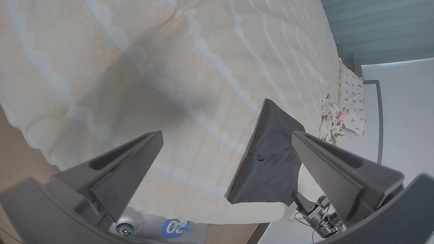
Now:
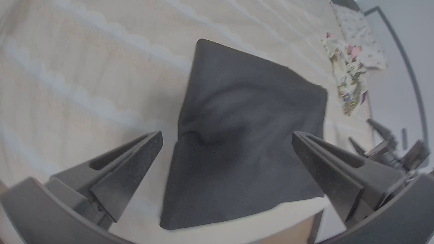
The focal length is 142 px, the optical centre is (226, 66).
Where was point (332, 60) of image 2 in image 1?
[323, 118]
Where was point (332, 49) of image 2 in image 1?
[326, 110]
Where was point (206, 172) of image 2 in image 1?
[258, 175]
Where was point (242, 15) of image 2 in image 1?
[289, 81]
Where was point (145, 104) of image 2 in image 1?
[241, 135]
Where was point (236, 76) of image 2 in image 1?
[281, 128]
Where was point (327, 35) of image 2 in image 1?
[327, 96]
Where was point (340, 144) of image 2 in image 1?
[305, 180]
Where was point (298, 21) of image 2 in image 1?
[313, 85]
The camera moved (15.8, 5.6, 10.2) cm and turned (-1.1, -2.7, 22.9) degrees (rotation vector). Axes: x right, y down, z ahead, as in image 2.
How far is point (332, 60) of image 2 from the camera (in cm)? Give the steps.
Match in image 1: (323, 118)
Lens distortion: too large to triangulate
Estimated depth ≈ 47.9 cm
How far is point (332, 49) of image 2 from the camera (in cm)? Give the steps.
Match in image 1: (326, 110)
Lens distortion: too large to triangulate
Estimated depth ≈ 47.3 cm
